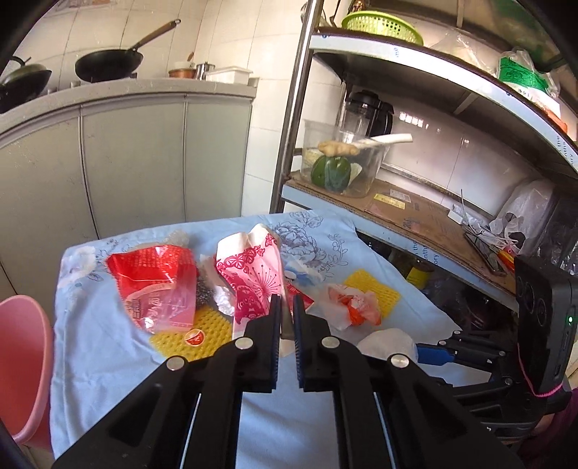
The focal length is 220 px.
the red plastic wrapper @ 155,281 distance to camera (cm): 17
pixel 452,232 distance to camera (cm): 47
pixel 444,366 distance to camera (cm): 20
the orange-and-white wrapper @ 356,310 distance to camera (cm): 23
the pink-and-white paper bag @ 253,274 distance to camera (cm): 14
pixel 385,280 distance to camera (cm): 33
